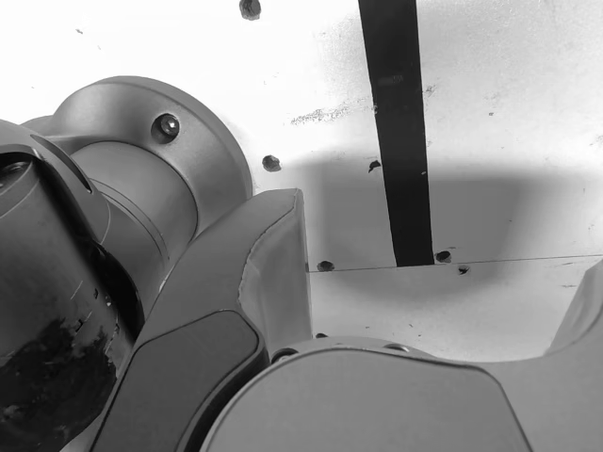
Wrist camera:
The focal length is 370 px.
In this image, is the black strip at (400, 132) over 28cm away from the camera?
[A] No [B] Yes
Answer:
A
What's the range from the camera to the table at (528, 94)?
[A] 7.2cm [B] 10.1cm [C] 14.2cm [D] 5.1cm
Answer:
C
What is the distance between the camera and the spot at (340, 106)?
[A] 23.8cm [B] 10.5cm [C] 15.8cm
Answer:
C
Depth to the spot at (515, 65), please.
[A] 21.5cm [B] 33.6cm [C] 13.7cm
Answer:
C
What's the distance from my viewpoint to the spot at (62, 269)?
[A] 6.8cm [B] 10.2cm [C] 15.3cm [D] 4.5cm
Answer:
B
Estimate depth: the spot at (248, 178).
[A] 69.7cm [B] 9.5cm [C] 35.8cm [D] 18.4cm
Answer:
D
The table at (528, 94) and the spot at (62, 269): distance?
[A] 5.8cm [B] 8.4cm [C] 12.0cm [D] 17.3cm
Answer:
D
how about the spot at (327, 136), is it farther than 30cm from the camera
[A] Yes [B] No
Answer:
B
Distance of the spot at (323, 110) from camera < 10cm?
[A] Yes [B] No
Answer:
B
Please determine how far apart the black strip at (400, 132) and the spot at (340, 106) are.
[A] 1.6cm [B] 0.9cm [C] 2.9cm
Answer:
C
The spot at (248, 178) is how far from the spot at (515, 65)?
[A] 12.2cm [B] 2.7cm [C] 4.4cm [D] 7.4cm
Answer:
A
